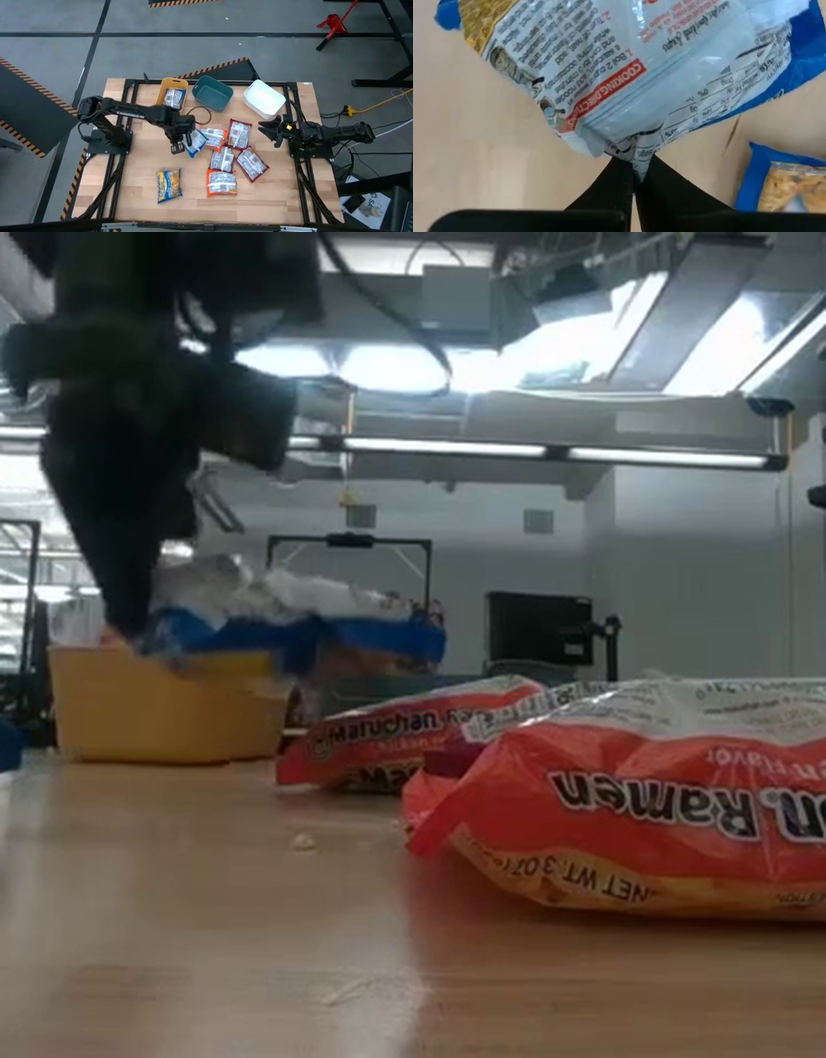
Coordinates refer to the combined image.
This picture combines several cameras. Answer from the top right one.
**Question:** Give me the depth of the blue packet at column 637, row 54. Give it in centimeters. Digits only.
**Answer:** 7.2

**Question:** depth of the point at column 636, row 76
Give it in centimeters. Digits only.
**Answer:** 7.3

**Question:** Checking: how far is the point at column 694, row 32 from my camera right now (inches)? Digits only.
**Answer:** 2.9

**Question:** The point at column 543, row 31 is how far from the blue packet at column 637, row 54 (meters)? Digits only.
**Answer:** 0.028

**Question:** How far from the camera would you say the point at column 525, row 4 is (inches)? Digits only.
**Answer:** 2.8

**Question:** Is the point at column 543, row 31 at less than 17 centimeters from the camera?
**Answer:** Yes

